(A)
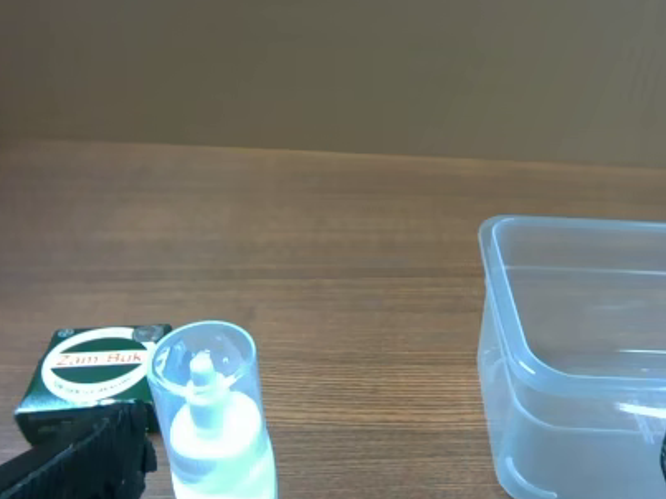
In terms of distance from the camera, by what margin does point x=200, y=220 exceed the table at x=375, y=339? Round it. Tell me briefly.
It's 5 in deeper.
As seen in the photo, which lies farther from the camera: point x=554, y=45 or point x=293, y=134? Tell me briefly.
Point x=293, y=134 is the farther one.
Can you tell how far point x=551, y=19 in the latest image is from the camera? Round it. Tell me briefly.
About 20 in from the camera.
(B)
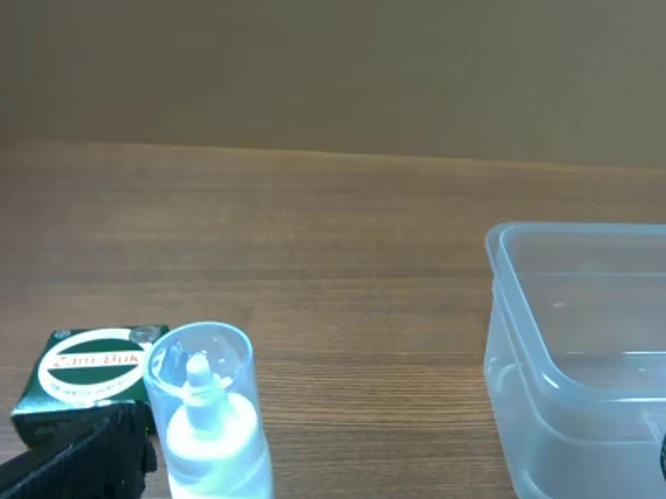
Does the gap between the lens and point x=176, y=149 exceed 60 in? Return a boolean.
false
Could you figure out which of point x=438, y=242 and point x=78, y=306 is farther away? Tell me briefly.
Point x=438, y=242, I'd say.
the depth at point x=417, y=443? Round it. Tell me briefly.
It's roughly 11 in from the lens.
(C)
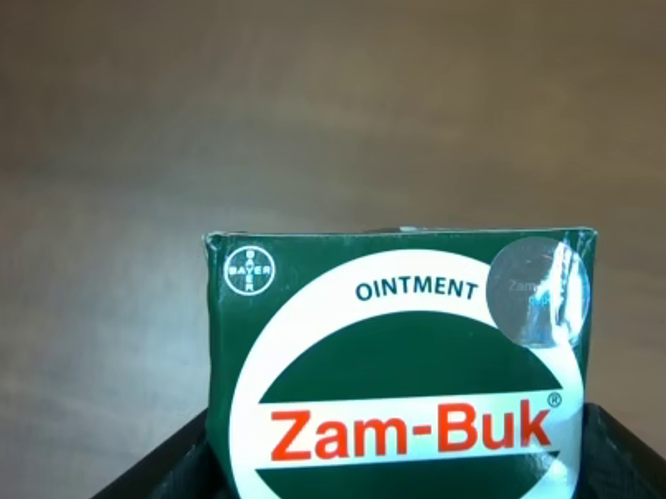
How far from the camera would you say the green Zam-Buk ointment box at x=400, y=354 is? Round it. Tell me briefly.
Somewhere near 3 in.
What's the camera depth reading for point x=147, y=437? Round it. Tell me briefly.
I'd estimate 10 in.
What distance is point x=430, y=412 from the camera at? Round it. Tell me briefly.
Approximately 3 in.
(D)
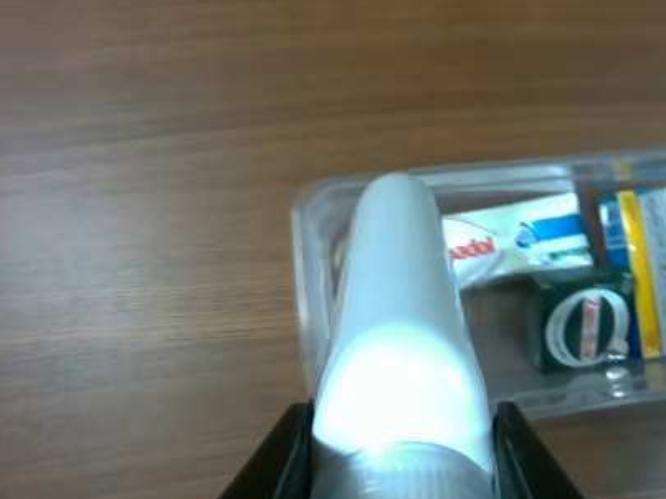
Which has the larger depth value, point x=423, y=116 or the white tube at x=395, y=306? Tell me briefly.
I think point x=423, y=116.
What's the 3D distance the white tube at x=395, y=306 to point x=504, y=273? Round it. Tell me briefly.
Around 10 in.
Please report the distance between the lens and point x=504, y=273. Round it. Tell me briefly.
I'd say 13 in.
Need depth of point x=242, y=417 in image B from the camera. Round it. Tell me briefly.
I'd say 6 in.
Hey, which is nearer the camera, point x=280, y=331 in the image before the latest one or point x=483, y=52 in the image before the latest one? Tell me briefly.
Pretty sure it's point x=280, y=331 in the image before the latest one.
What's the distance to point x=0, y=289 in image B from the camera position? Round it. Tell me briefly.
The camera is 16 in from point x=0, y=289 in image B.
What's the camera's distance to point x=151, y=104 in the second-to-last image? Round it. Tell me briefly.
13 in or so.
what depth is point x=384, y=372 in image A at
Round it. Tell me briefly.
Close to 13 in.
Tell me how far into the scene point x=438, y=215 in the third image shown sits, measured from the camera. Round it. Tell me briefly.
11 in from the camera.
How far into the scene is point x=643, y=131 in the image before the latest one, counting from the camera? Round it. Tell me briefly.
Point x=643, y=131 in the image before the latest one sits about 12 in away.
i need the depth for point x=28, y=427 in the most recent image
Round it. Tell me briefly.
About 14 in from the camera.
